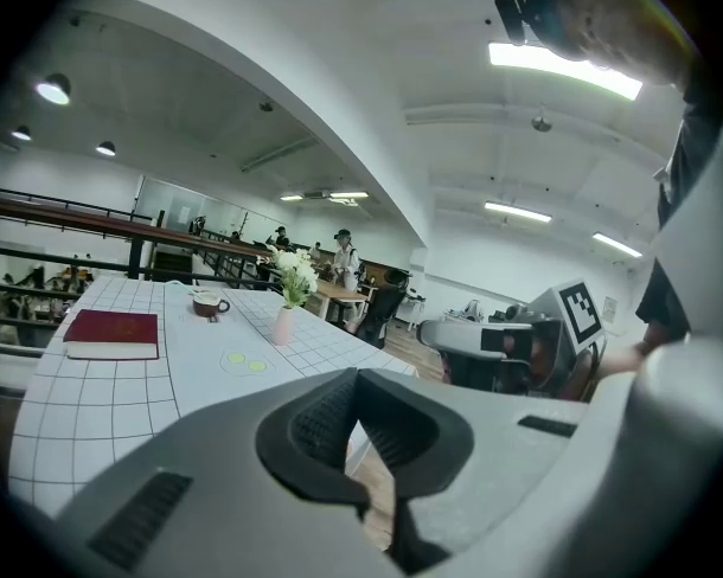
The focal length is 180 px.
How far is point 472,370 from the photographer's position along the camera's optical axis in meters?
0.145

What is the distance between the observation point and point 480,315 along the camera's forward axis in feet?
10.420

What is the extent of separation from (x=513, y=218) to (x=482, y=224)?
0.776 m

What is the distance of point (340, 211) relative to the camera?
5.441 metres

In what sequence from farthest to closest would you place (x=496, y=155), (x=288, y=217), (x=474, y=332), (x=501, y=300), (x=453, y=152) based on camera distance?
(x=288, y=217), (x=501, y=300), (x=453, y=152), (x=496, y=155), (x=474, y=332)

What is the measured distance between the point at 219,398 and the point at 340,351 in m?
0.431

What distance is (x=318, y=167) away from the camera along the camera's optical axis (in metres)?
3.933

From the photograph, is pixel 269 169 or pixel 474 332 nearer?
pixel 474 332

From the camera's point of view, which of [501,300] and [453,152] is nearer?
[453,152]

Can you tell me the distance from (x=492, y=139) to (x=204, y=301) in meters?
3.625

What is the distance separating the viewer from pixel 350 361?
58.7 cm

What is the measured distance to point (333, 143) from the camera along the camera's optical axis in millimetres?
1378

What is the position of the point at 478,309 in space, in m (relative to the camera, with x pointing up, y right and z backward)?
(-0.412, 2.265, -3.121)

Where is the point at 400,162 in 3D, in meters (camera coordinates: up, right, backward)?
(1.874, 0.577, -2.290)

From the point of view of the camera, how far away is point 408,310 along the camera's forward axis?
4.225 meters

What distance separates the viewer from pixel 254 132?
268.5 cm

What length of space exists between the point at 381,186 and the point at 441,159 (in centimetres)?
183.9

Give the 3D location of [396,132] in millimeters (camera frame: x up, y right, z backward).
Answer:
(2205, 499, -1994)

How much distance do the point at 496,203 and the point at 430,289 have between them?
7.819ft

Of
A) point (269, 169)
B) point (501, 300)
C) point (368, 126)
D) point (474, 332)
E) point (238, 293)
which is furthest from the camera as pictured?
point (269, 169)

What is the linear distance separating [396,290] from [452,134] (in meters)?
2.671

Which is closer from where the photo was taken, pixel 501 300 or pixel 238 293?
pixel 238 293

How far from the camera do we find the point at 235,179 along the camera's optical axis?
421.2 cm
